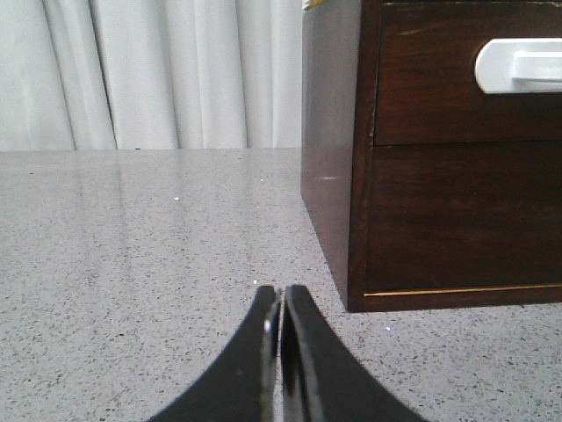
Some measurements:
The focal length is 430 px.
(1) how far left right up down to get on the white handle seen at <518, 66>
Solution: right 0.134 m, up 0.053 m
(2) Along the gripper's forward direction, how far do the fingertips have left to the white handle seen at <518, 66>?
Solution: 0.153 m
